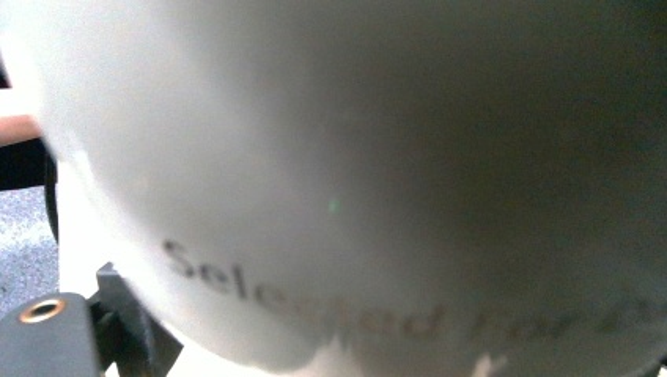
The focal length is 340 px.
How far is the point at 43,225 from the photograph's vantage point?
3.980 ft

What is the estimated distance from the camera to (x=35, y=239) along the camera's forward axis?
1.158m

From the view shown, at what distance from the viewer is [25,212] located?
1.256 meters

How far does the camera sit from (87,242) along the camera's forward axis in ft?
0.804

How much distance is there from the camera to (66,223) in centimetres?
25.9

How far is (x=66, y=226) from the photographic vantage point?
0.844 feet

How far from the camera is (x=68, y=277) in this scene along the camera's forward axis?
0.219m
